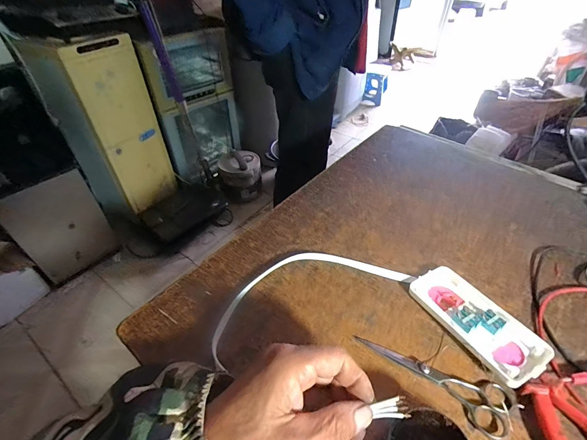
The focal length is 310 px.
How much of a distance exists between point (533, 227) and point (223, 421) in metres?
0.461

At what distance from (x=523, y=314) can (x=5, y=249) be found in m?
1.346

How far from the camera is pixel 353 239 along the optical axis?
0.409 meters

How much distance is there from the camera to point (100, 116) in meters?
1.016

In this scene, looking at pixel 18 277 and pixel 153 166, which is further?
pixel 153 166

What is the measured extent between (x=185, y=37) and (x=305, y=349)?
1.435 metres

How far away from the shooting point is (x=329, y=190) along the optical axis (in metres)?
0.476

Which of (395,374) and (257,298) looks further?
(257,298)

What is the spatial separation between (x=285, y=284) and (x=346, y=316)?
7.7cm

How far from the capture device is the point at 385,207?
1.499 feet

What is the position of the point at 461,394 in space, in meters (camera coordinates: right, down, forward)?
(0.151, 0.157, 0.276)

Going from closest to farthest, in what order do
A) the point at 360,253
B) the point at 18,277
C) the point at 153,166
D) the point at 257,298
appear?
1. the point at 257,298
2. the point at 360,253
3. the point at 18,277
4. the point at 153,166

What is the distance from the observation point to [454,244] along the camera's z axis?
0.407m

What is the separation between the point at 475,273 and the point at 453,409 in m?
0.166

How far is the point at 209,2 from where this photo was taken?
1.329m

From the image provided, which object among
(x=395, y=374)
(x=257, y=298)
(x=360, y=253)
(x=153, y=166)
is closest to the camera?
(x=395, y=374)

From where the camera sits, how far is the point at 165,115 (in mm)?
1275

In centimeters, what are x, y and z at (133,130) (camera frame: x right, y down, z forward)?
(-62.0, -34.8, 119.3)

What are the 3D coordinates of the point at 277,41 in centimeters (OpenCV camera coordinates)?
(-3.8, -42.9, 74.2)

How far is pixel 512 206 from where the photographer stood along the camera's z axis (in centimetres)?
46.3

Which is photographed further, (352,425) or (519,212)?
(519,212)

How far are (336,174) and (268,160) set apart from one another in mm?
1201

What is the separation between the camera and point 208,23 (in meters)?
1.370
